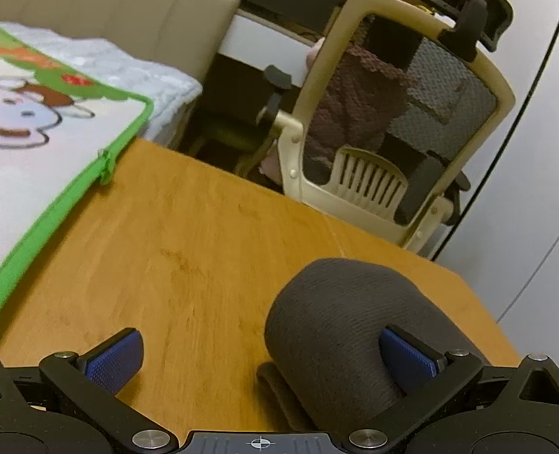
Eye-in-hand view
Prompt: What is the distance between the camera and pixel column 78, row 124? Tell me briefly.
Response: Maybe 33.1 centimeters.

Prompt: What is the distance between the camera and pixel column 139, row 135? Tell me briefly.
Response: Maybe 44.3 centimeters.

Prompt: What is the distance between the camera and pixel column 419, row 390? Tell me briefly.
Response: Maybe 7.7 centimeters.

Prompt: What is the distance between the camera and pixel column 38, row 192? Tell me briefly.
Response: Maybe 19.2 centimeters.

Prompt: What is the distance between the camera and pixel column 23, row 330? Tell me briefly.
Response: Maybe 13.0 centimeters.

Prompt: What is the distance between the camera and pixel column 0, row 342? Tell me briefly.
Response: Maybe 11.8 centimeters.

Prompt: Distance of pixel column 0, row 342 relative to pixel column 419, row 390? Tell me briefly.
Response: Straight line: 15.9 centimeters.

